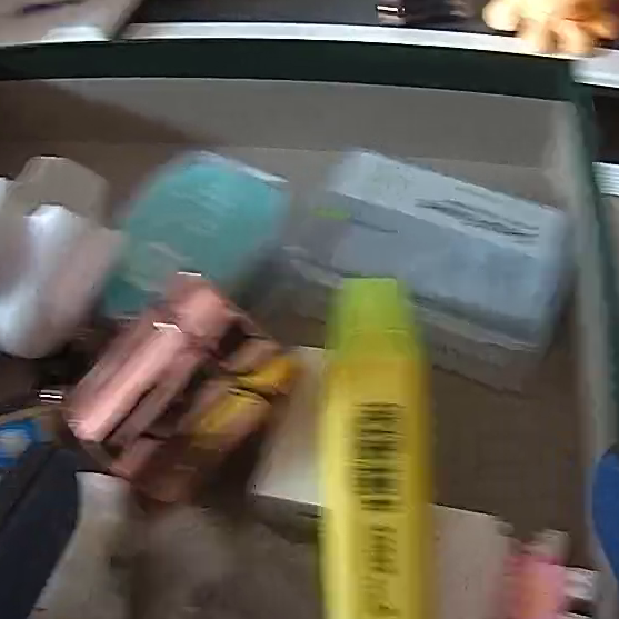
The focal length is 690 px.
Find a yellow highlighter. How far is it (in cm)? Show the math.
Pixel: (375, 463)
Edge pixels: (318, 464), (431, 463)
Size in pixels = √((431 - 318)² + (464 - 463)²) = 113 px
True size ≈ 2.8 cm
Depth = focal length × true size / size in pixels = 690 × 2.8 / 113 = 17.1 cm
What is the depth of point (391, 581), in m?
0.143
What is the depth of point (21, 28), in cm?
97.4
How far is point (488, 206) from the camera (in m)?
0.226
